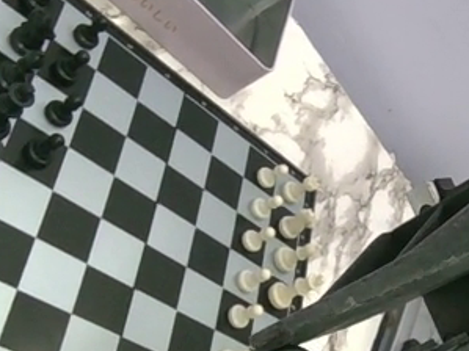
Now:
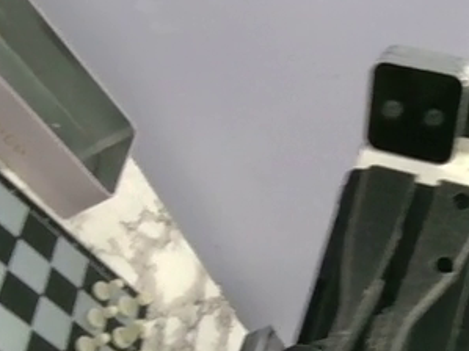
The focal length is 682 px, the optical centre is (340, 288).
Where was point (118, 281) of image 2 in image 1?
[283, 165]
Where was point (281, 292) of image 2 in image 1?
[459, 156]
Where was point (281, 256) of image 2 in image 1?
[461, 119]
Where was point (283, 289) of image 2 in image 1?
[462, 155]
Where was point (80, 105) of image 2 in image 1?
out of view
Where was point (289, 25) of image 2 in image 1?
out of view
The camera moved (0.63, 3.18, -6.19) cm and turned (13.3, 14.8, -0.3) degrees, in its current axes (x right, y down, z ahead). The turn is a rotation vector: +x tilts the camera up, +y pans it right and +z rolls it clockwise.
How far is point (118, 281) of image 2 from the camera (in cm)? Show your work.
Match in image 1: (283, 165)
Lens distortion: small
Corrected for the turn = (283, 165) rotated by (-13.3, -14.8, 0.3) degrees = (99, 322)
Shift in y = 322 - 281 = 41 px
Pixels from centre = 322 - 288 = 34 px
Depth = (focal length * move down - pixels from centre * move ahead) / shift = (682 * 3.18 - 34 * (-6.19)) / 41 = (2168.76 - (-210.46)) / 41 = 2379.22 / 41 = 58.0 cm
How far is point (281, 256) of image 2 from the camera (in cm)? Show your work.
Match in image 1: (461, 119)
Lens distortion: small
Corrected for the turn = (461, 119) rotated by (-13.3, -14.8, 0.3) degrees = (282, 283)
Shift in y = 283 - 256 = 27 px
Pixels from centre = 283 - 288 = -5 px
Depth = (focal length * move down - pixels from centre * move ahead) / shift = (682 * 3.18 - (-5) * (-6.19)) / 27 = (2168.76 - 30.95) / 27 = 2137.81 / 27 = 79.2 cm
